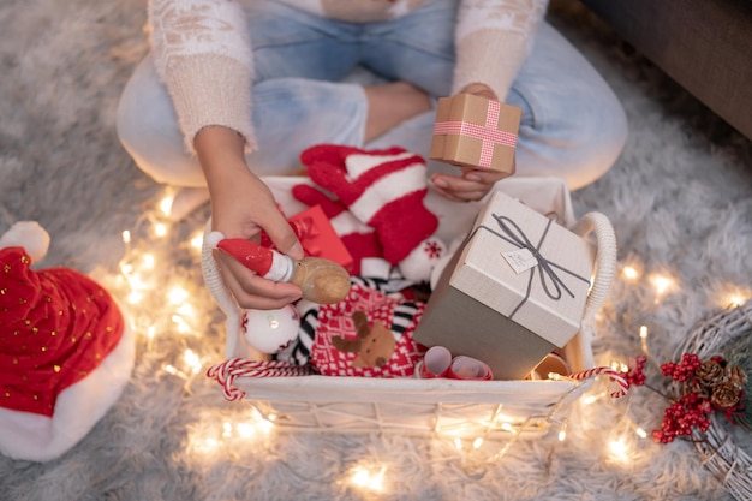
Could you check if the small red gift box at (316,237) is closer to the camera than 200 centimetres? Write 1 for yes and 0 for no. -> 1
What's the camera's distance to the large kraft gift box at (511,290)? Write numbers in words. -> Eighty-nine centimetres.
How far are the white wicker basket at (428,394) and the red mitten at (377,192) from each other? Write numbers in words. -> Twenty-six centimetres.
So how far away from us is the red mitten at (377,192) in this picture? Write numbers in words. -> One hundred seven centimetres.
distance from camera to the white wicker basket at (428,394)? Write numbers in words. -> Ninety-two centimetres.
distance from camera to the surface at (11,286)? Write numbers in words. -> Ninety-eight centimetres.
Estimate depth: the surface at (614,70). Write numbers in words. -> One hundred thirty-eight centimetres.
